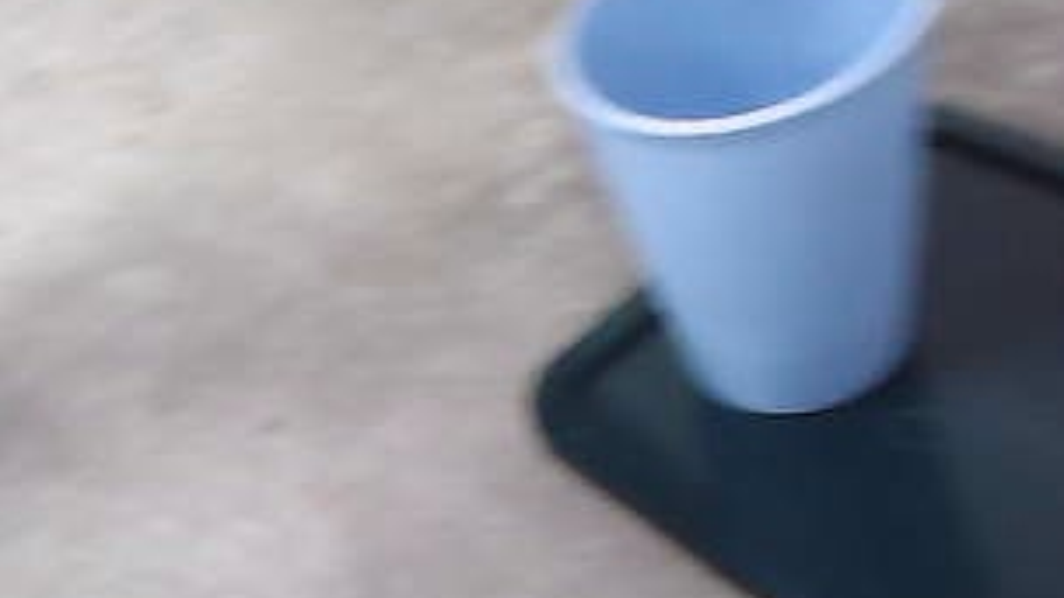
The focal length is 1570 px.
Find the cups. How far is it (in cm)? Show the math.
Position in the image: (764, 145)
Endpoints: (587, 141), (926, 167)
Span in the image = √((926 − 587)² + (167 − 141)²) = 340 px
True span ≈ 8.1 cm
Depth = focal length × true span ÷ span in the image = 1570 × 8.1 ÷ 340 = 37.4 cm
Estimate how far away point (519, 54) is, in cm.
58.8
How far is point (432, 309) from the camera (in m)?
0.512
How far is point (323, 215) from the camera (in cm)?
56.8
